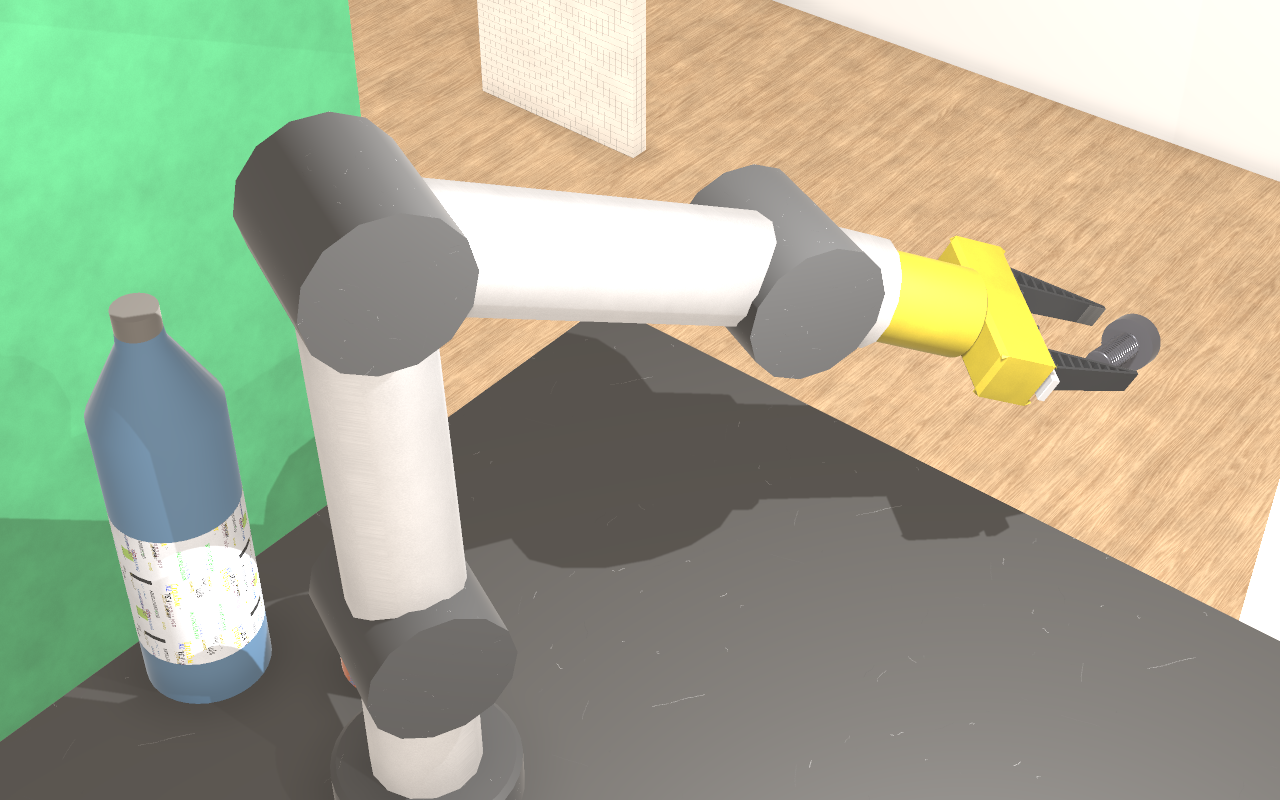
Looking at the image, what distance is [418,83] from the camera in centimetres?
342.6

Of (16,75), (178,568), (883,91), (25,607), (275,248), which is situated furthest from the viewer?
(883,91)

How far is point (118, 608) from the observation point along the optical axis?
1.808 meters

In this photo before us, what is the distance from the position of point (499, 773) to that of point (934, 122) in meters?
2.294

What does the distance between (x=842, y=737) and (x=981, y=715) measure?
0.325 feet

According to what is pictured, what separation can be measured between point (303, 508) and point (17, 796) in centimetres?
72.7

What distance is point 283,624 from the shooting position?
1379mm

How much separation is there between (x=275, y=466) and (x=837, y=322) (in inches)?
34.57

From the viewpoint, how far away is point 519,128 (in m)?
3.310

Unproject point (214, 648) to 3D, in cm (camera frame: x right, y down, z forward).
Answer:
(-28.8, 16.8, 129.2)

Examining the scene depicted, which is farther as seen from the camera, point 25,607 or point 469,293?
point 25,607

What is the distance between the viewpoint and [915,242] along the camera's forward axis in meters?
3.047

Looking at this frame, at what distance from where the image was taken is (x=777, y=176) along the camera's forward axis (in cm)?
121.3

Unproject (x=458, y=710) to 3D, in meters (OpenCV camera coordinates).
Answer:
(-0.109, 0.187, 1.151)

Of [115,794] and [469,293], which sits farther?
[115,794]

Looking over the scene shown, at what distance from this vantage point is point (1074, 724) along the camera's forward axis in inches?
51.43

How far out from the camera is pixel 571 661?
1351 millimetres

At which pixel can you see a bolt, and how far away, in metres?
[1128, 343], 1.317 metres
